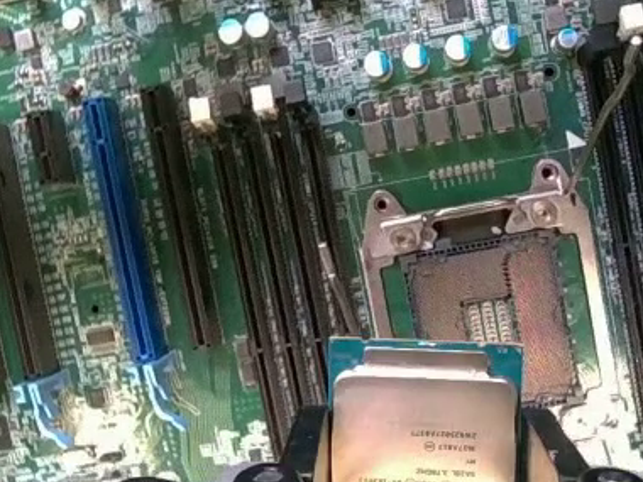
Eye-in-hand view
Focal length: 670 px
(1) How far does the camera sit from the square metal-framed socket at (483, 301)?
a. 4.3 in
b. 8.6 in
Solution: b
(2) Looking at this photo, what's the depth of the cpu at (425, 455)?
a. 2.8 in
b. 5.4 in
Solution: b
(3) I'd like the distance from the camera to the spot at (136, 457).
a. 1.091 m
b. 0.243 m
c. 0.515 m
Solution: b
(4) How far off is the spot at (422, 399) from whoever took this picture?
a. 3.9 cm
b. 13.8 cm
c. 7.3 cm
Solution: b
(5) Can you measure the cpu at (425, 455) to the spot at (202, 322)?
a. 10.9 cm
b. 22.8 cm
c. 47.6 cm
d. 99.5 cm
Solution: a
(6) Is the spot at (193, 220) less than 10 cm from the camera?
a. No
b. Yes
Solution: a
